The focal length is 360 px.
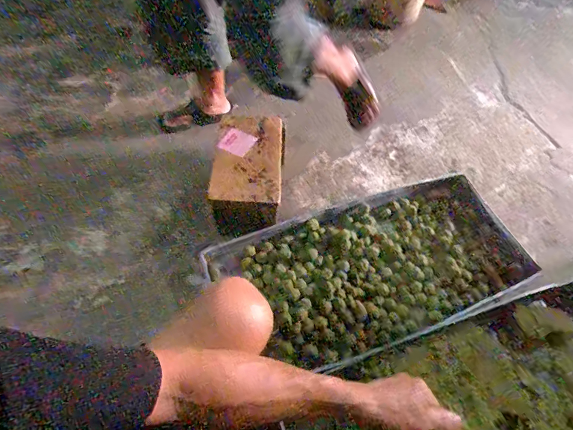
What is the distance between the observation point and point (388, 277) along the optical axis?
3.017 feet

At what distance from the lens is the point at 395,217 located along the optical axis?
1.020 meters

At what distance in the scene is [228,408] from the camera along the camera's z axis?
0.363m

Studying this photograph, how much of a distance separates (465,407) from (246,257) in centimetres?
58.4

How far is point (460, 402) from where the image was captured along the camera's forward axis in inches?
29.22

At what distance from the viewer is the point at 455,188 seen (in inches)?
41.47

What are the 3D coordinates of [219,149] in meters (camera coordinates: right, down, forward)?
(-0.171, -0.168, 0.918)

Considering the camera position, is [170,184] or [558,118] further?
[558,118]

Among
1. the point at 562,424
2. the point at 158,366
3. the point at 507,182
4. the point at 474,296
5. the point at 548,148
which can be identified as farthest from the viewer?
the point at 548,148

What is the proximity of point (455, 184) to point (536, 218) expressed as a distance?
29.9cm

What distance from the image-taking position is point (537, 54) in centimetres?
165.9

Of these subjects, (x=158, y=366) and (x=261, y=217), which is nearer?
(x=158, y=366)

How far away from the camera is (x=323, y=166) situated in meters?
1.148

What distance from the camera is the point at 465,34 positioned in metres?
1.668

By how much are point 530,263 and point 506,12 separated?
1.471 metres

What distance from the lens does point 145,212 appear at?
820mm

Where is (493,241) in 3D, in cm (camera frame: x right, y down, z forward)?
(56.8, 7.2, 98.5)

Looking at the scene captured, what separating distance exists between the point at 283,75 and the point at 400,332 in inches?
27.17

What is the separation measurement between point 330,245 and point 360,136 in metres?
0.421

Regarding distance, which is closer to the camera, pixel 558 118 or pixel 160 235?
pixel 160 235

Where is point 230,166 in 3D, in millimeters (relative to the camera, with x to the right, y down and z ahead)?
(-140, -122, 894)

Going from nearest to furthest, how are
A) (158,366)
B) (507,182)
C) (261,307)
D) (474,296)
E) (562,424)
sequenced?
(158,366) → (261,307) → (562,424) → (474,296) → (507,182)

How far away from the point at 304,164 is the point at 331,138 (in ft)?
0.403
